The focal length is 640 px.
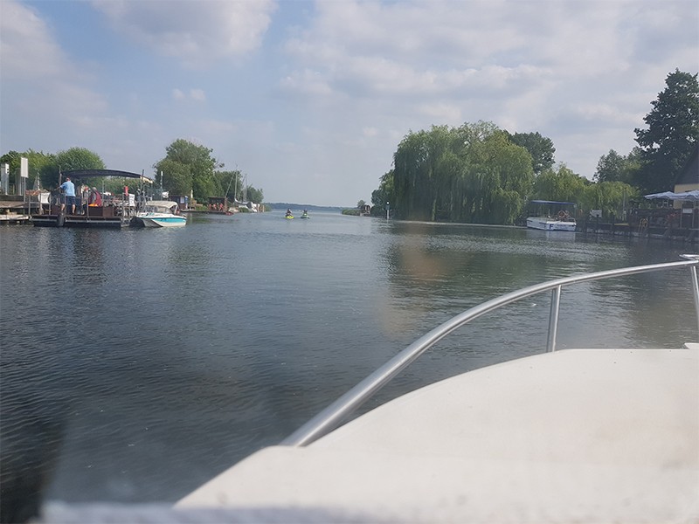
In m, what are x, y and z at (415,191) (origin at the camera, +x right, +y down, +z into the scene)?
(5.84, -6.23, 56.88)

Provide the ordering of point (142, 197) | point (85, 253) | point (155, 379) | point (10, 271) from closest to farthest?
point (155, 379) → point (10, 271) → point (85, 253) → point (142, 197)

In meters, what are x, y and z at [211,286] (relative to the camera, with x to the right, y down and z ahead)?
(-3.02, 0.52, 14.02)

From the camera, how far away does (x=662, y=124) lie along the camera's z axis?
5131 centimetres

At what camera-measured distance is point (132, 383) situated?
6785 millimetres

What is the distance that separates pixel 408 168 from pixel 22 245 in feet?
129

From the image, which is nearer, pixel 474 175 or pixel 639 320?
pixel 639 320

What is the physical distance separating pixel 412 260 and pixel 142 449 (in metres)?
17.3

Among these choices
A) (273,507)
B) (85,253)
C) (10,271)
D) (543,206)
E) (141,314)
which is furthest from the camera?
(543,206)

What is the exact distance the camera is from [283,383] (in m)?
6.91

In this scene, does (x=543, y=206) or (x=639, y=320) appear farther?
(x=543, y=206)

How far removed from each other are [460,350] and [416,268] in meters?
10.7

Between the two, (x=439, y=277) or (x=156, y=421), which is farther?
(x=439, y=277)

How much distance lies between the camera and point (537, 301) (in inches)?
516

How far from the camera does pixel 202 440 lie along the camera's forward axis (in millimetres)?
5363

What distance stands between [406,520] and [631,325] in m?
10.6

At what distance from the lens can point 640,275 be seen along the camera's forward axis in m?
19.2

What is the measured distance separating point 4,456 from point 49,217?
33134mm

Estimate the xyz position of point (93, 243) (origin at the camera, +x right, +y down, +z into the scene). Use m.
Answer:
(-9.85, -0.72, 24.66)

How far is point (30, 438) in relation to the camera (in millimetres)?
5312

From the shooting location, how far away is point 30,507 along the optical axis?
14.0 ft

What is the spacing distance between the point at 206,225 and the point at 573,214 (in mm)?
35633

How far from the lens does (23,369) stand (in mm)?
7176
